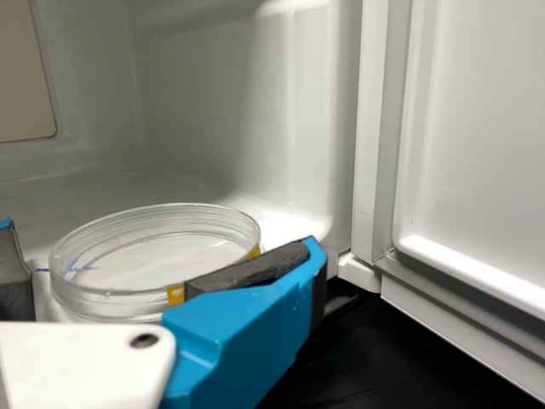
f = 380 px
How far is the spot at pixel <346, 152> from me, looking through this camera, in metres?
0.21 m
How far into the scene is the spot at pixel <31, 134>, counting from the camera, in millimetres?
341 mm
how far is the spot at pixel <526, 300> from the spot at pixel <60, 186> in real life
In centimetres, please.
34 cm
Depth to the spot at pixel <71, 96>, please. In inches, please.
14 in
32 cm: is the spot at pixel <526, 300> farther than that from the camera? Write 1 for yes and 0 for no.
0
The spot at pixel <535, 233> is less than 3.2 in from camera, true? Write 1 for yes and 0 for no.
0
